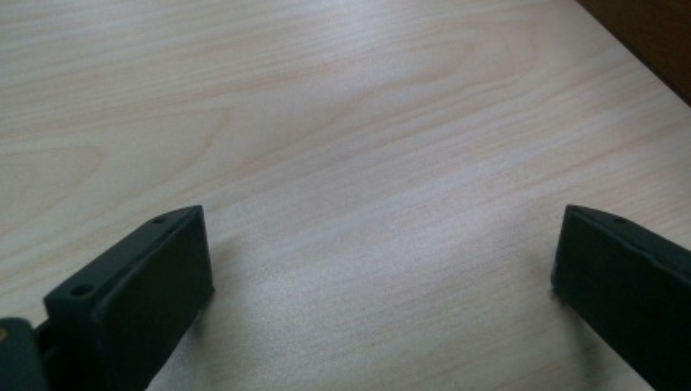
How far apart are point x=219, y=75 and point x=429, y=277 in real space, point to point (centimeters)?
10.6 cm.

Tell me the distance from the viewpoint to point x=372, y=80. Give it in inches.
5.3 in.

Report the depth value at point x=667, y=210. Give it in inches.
4.3 in.

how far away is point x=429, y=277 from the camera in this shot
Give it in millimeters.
102 mm.

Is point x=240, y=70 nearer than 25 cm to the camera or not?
Yep.

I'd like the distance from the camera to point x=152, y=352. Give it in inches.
2.5 in.

